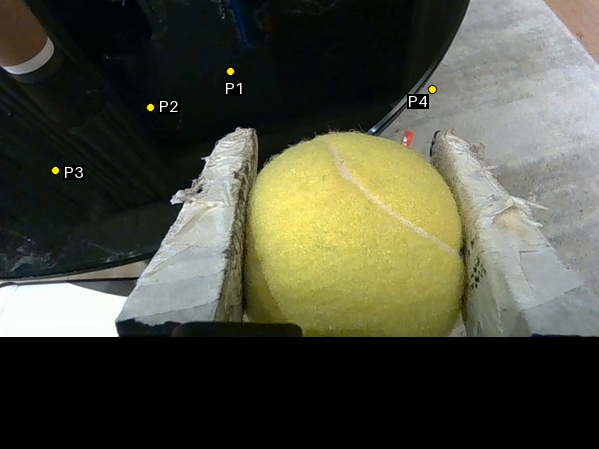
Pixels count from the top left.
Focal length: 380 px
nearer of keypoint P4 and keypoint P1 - keypoint P1
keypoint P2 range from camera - 38.1 cm
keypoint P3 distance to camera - 35.7 cm
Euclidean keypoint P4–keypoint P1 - 62.5 cm
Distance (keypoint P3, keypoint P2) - 10.3 cm
